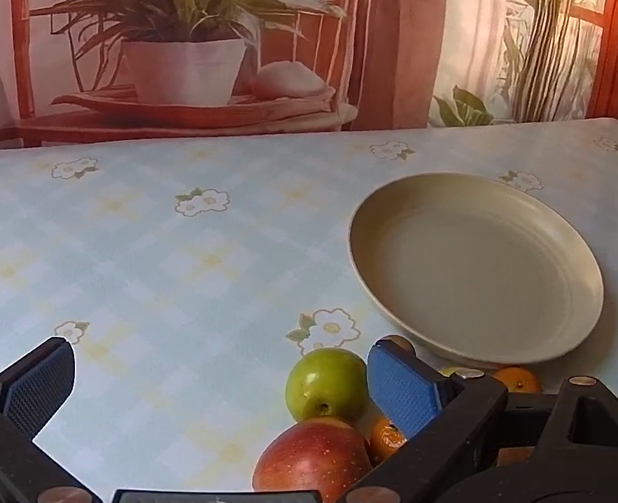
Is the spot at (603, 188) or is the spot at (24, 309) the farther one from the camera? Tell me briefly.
Farther: the spot at (603, 188)
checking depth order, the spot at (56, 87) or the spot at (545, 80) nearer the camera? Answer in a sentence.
It's the spot at (56, 87).
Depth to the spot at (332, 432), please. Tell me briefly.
Depth: 231 millimetres.
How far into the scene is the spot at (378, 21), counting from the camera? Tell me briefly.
Close to 591 millimetres.
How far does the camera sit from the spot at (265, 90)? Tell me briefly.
Looks like 609 millimetres.
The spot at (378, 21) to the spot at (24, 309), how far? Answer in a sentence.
The distance is about 503 millimetres.
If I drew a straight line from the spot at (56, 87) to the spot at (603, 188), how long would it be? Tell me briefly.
Estimated: 638 millimetres.
